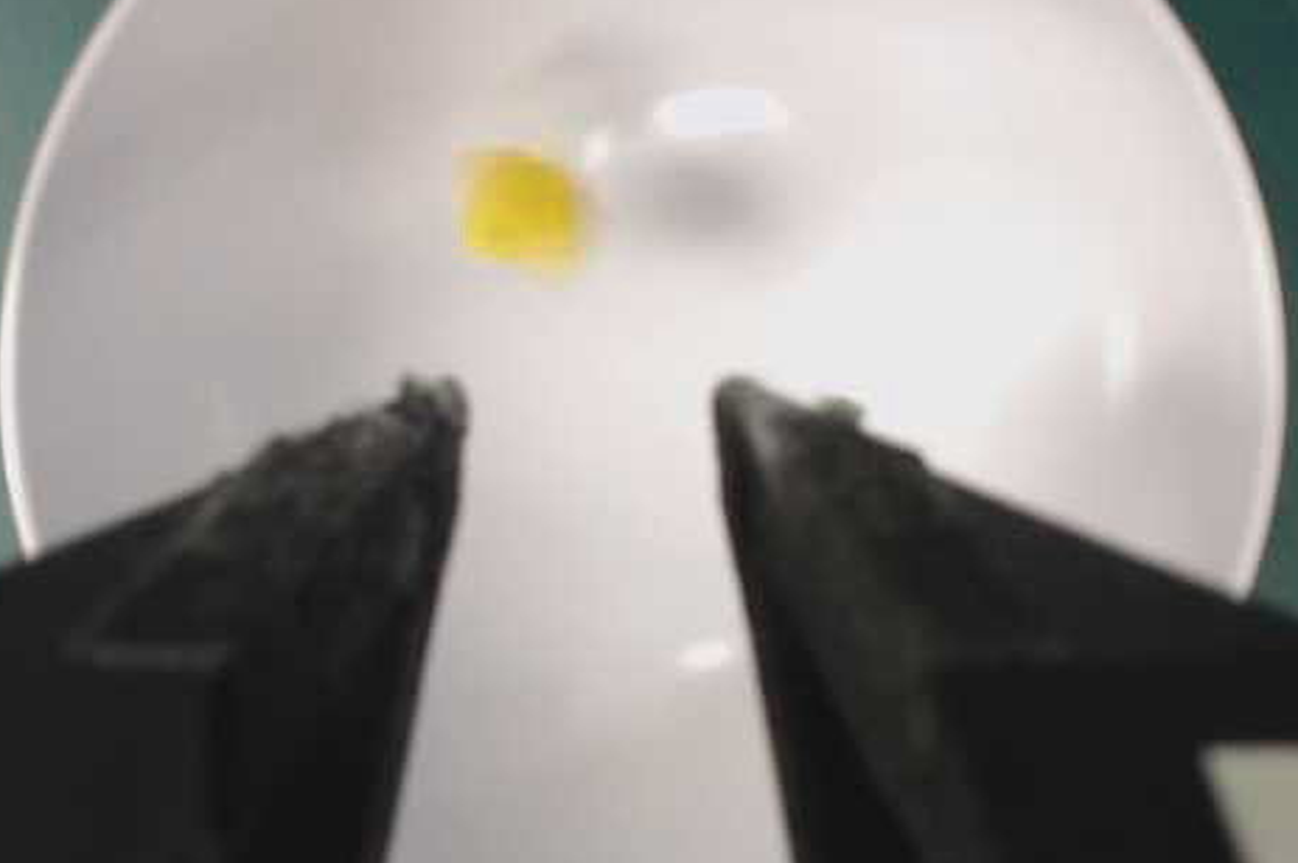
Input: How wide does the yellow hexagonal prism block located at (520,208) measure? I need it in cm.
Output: Maybe 1.8 cm.
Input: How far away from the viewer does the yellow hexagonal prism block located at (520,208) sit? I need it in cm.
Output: That's 26.6 cm.
